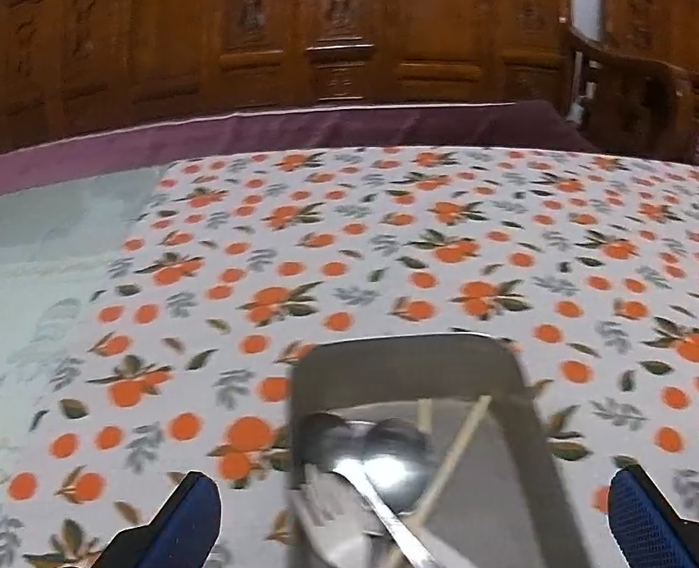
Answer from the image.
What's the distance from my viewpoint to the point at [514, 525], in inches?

9.0

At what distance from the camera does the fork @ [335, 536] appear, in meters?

0.216

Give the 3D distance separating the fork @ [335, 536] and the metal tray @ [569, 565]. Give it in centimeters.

11.0

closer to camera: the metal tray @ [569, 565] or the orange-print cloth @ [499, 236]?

metal tray

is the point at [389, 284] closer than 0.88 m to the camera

Yep

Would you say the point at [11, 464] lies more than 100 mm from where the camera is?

Yep

